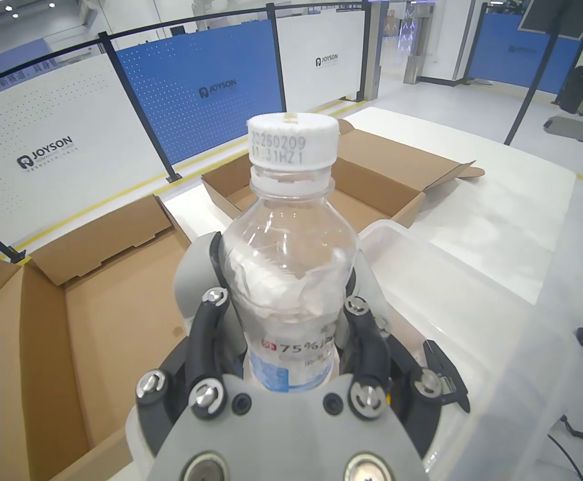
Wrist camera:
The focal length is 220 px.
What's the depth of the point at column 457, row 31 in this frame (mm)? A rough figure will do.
approximately 2862 mm

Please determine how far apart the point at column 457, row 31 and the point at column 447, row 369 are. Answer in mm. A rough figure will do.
approximately 4916 mm

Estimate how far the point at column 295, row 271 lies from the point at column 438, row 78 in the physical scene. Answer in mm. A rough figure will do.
approximately 5088 mm

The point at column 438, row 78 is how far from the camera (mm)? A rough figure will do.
approximately 3422 mm

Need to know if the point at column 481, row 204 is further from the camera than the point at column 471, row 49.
no

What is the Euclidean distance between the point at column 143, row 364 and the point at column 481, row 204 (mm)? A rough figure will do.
approximately 594 mm

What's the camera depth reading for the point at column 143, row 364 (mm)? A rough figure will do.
approximately 256 mm

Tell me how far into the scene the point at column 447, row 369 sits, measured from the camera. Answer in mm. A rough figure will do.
approximately 218 mm

